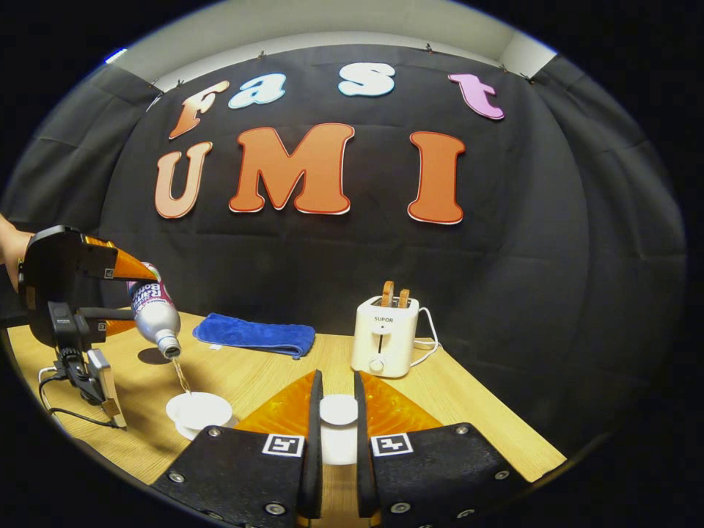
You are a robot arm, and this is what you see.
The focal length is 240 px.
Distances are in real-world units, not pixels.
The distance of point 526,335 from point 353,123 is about 34.4 inches.
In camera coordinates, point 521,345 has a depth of 20.9 inches.
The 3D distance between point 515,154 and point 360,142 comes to 18.8 inches.
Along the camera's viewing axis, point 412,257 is 24.1 inches out.
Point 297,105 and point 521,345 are 43.7 inches apart.
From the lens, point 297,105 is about 23.4 inches away.
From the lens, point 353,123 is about 22.8 inches away.
